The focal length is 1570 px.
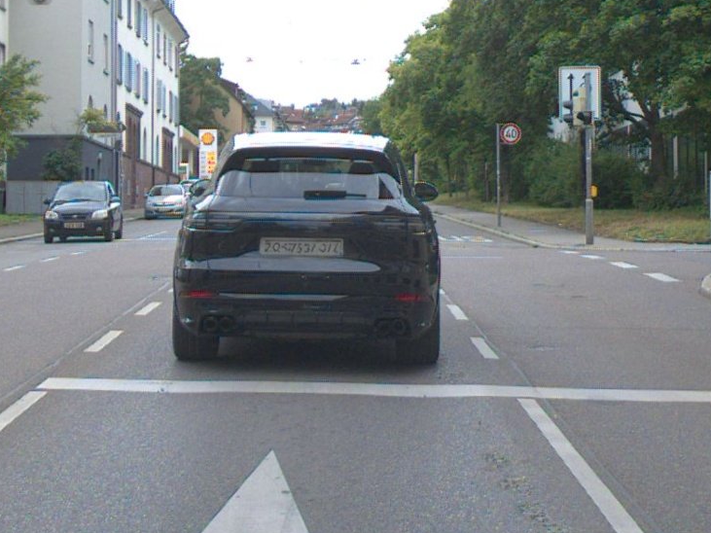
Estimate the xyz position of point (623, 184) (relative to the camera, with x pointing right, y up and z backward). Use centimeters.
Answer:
(981, 284, -5714)

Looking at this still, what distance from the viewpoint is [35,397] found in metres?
9.90

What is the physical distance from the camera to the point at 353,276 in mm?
10672

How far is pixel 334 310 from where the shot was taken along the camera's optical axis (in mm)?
10338

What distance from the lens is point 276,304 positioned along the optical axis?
1067cm

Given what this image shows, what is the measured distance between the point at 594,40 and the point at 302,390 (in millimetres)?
29775

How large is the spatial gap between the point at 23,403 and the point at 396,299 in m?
2.61

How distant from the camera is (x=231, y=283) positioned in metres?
10.7

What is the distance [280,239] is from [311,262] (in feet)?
0.87

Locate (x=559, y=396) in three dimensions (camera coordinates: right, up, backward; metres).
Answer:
(1.35, -0.81, -10.41)

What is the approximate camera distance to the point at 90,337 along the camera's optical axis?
43.7 ft

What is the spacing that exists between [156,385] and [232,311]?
2.35 ft

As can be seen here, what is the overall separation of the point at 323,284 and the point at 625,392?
2144 millimetres

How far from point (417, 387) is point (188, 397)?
5.27 feet

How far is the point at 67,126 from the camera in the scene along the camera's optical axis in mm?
64609

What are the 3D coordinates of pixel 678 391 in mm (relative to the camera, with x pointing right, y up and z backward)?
(2177, -801, -10652)

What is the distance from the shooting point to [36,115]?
5175 cm

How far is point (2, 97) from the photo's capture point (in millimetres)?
49519
